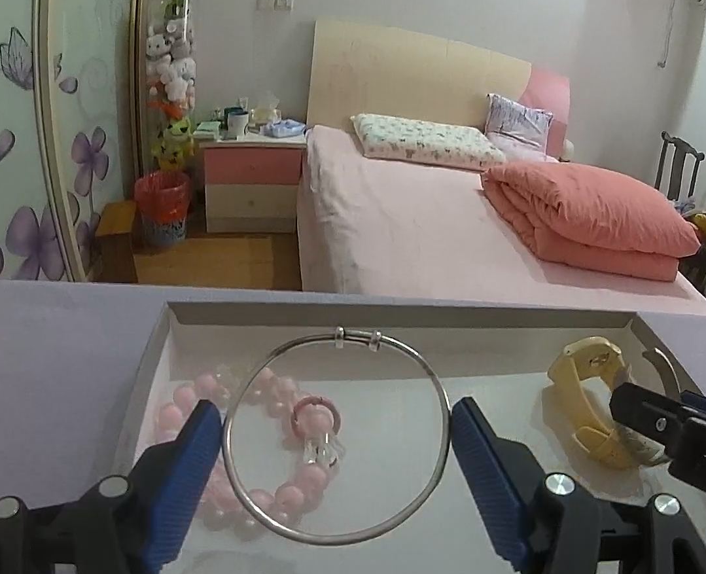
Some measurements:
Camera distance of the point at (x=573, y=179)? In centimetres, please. 108.4
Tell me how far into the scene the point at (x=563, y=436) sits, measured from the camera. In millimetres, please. 192
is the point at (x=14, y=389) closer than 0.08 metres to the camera No
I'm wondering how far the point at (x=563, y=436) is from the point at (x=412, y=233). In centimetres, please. 92.2
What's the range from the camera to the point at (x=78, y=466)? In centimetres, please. 13.9
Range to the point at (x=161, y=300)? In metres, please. 0.248
